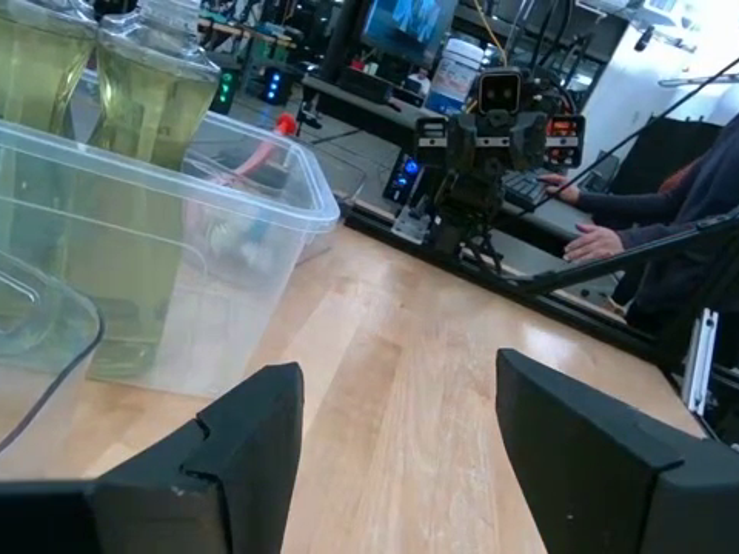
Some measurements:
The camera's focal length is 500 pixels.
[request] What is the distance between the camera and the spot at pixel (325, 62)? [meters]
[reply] Roughly 1.193 m from the viewpoint.
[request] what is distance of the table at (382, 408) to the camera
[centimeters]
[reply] 39.3 cm or so.
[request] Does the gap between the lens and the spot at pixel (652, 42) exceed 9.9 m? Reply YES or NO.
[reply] NO
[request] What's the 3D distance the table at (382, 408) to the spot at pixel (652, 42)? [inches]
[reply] Estimated: 204.9 in.
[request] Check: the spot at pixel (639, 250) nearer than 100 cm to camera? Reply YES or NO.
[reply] YES
